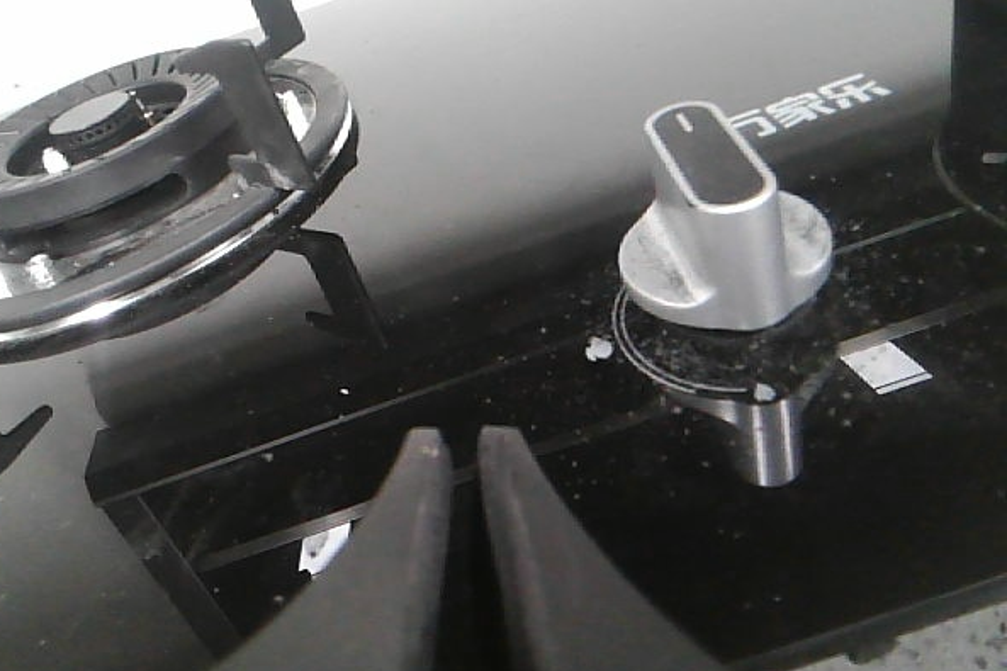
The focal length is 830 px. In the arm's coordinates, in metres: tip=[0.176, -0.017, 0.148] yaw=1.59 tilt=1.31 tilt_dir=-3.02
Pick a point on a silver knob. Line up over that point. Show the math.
Silver knob: pixel (725, 252)
Spot straight below the gripper: (532, 637)
Error right in the image: about 0.047 m
Error up in the image: about 0.052 m
Image right, in the arm's axes = (cos(yaw), sin(yaw)) = (cos(1.59), sin(1.59)) = (-0.019, 1.000)
Image up, in the arm's axes = (-sin(yaw), cos(yaw)) = (-1.000, -0.019)
Move = error right * image right + error up * image up = 0.047 * (-0.019, 1.000) + 0.052 * (-1.000, -0.019) = (-0.053, 0.046) m
New position = tip + move = (0.176, -0.017) + (-0.053, 0.046) = (0.123, 0.029) m
Length of the move = sqrt((-0.053)^2 + 0.046^2) = 0.070 m
Lined up to begin with (within 0.02 m)? 0.070 >= 0.02, so no
